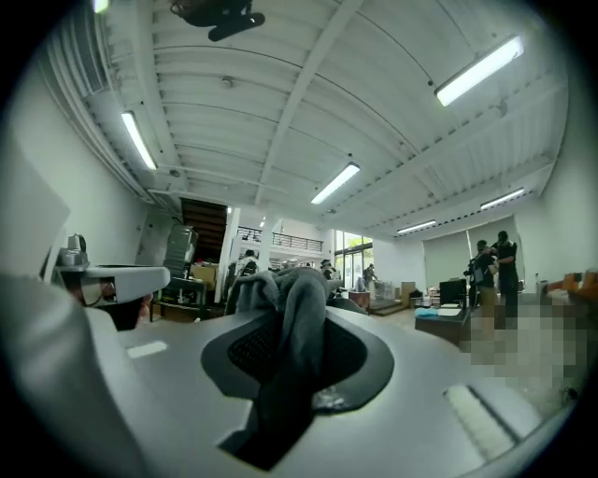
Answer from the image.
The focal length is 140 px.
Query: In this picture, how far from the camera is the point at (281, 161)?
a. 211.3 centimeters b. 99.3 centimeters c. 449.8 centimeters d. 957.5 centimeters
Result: a. 211.3 centimeters
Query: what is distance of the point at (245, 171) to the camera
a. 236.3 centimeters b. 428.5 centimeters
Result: a. 236.3 centimeters
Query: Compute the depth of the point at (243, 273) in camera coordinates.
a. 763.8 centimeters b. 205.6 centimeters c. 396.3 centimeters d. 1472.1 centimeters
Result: b. 205.6 centimeters
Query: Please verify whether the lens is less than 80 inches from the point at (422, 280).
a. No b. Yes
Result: a. No
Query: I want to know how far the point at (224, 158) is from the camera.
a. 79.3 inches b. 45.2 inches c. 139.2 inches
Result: a. 79.3 inches
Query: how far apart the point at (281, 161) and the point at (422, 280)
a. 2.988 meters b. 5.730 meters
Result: b. 5.730 meters
